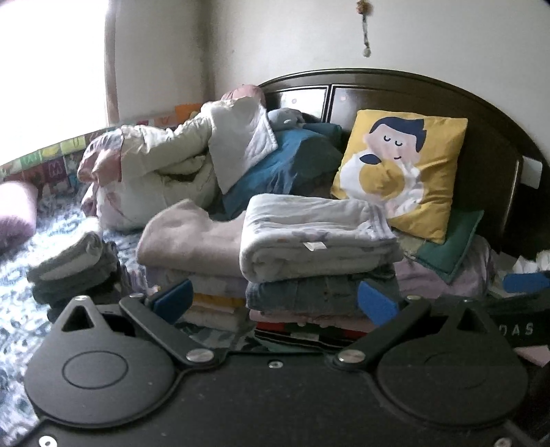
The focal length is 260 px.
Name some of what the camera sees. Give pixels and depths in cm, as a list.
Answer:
- pale folded blanket (316,237): 31.7 cm

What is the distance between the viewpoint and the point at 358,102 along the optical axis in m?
0.808

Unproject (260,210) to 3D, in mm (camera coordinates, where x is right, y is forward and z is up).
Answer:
(-23, 378, 17)

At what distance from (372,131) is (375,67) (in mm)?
349

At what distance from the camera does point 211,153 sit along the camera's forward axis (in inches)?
35.19

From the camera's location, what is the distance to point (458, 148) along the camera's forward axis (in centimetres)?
53.3

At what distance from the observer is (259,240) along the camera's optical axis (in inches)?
12.08

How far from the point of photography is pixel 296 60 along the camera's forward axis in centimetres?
104.6

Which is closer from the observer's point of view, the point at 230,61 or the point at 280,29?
the point at 280,29

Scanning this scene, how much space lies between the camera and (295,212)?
373 mm

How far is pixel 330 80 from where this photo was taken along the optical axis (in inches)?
35.22

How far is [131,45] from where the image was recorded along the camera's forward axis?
1.219 metres

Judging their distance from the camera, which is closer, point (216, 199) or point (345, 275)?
point (345, 275)

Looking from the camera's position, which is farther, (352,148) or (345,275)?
(352,148)

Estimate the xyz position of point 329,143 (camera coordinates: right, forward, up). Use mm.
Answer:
(172, 790, 251)

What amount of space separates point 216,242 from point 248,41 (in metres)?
1.361

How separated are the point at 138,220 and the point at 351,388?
3.139 ft

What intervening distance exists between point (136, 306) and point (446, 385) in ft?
0.334
